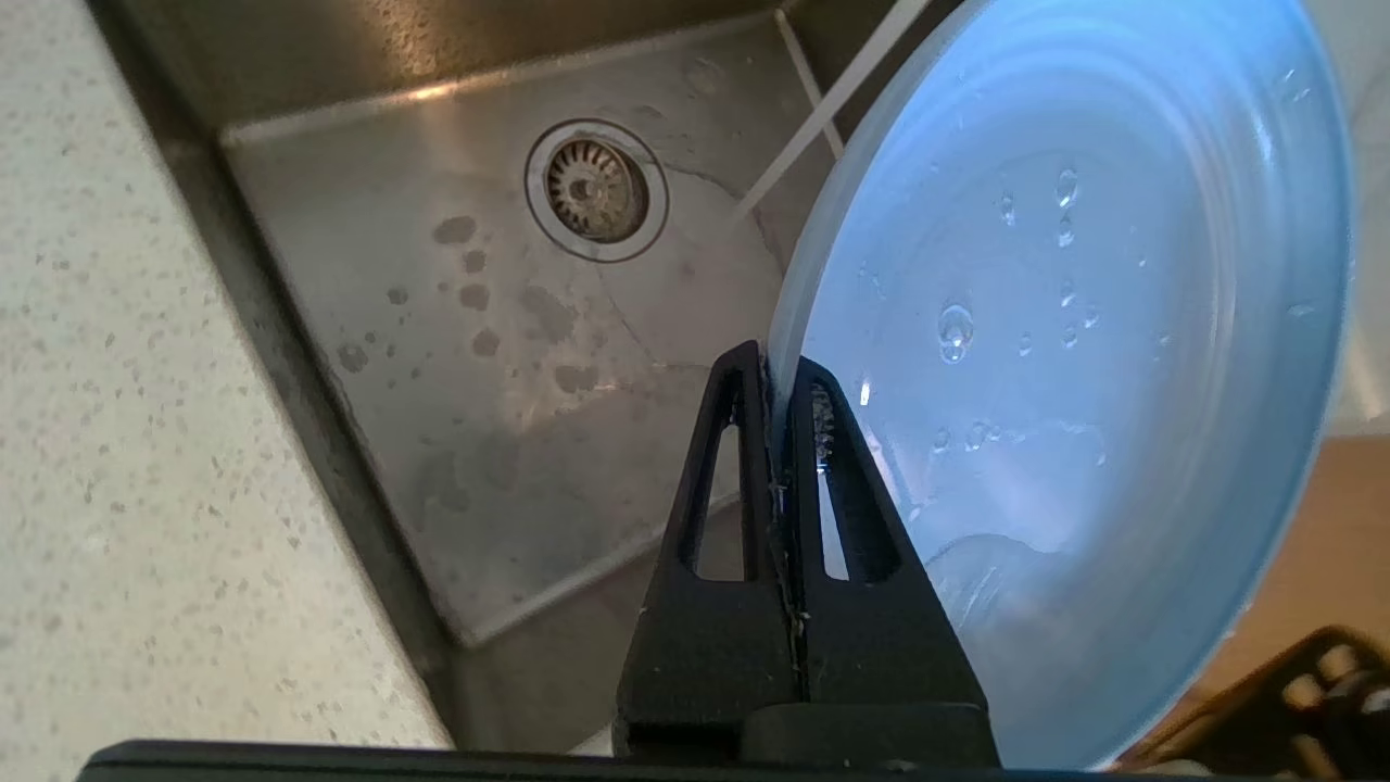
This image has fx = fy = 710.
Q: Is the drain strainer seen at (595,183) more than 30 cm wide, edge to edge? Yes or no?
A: no
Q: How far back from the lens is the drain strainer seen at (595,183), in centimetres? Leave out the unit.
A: 56.1
